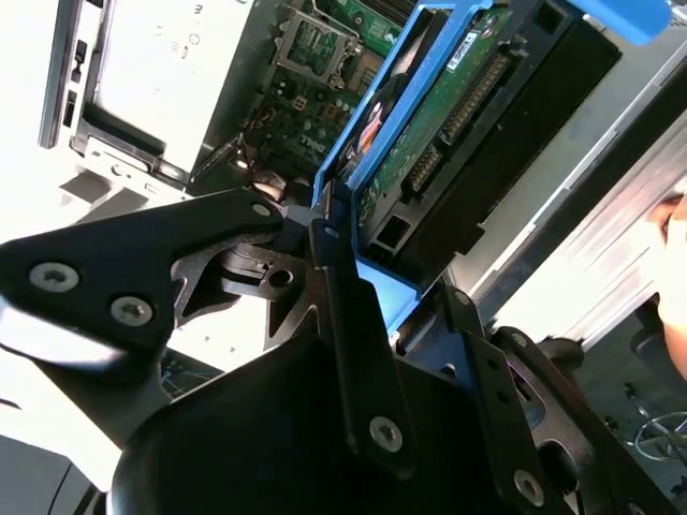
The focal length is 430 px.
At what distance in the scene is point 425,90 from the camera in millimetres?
136

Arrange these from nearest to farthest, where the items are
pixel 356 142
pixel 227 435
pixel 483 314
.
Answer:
pixel 227 435 < pixel 356 142 < pixel 483 314

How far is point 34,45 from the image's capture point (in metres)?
0.263

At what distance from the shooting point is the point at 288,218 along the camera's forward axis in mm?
122

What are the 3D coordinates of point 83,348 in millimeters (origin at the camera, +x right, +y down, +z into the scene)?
(-39, 14, 63)

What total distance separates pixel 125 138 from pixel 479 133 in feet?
0.884

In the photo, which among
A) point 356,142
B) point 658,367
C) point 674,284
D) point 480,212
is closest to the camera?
point 480,212

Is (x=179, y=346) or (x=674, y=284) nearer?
(x=674, y=284)

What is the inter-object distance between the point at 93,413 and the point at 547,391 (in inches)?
4.00

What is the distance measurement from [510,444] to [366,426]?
31 millimetres

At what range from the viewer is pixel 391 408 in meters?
0.072

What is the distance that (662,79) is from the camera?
0.252m

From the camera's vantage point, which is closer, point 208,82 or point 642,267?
point 208,82

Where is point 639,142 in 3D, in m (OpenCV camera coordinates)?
(0.186, -0.071, 0.263)

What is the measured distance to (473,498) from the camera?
0.071 meters

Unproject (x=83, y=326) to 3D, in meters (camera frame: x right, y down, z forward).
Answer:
(-0.038, 0.011, 0.063)

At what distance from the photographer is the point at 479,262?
1.248ft

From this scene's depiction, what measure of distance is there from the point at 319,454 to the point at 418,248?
3.03 inches

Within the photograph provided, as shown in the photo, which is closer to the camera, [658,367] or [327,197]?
[327,197]

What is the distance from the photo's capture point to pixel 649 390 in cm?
163.7

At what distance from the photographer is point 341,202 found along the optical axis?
14.6cm

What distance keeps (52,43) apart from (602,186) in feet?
1.192

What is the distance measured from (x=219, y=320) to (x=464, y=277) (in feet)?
1.155
